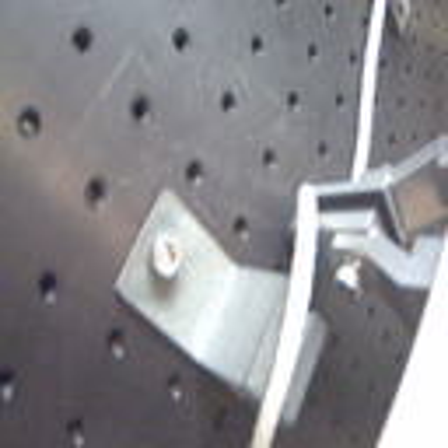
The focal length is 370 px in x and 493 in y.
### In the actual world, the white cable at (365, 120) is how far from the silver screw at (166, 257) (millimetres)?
123 millimetres

